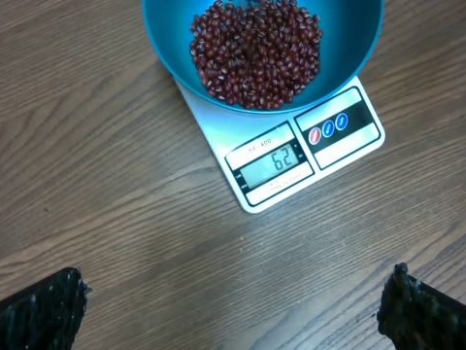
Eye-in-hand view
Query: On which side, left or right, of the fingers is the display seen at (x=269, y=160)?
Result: right
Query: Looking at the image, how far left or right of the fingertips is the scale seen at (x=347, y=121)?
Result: 10.1 centimetres to the right
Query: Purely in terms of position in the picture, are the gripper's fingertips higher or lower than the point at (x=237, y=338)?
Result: higher
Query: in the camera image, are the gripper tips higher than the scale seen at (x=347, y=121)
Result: no
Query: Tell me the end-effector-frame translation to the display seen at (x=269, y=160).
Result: 2.8 centimetres to the right, 4.3 centimetres down, 19.6 centimetres forward
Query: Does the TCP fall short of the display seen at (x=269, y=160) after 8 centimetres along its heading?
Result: yes
